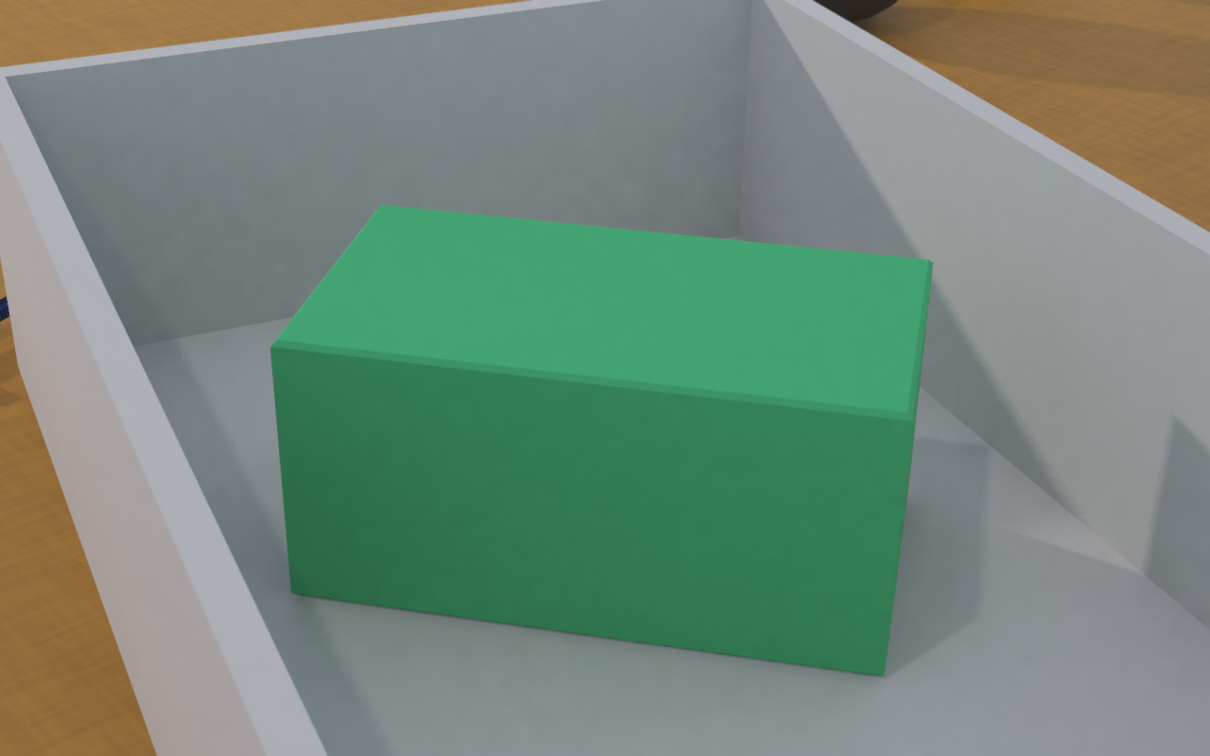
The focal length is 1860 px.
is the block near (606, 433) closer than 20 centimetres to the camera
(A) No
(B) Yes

A

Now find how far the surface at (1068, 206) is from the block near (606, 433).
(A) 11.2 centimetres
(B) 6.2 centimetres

A

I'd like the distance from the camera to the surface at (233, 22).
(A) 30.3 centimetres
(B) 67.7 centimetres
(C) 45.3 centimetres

B

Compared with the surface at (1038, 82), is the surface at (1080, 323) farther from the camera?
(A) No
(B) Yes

A

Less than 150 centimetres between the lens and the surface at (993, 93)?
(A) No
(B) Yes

B

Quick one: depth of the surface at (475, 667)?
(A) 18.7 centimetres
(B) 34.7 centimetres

B

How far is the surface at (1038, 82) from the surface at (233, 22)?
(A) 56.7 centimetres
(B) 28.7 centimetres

B

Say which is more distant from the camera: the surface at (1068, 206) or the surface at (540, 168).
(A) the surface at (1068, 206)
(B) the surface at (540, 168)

B

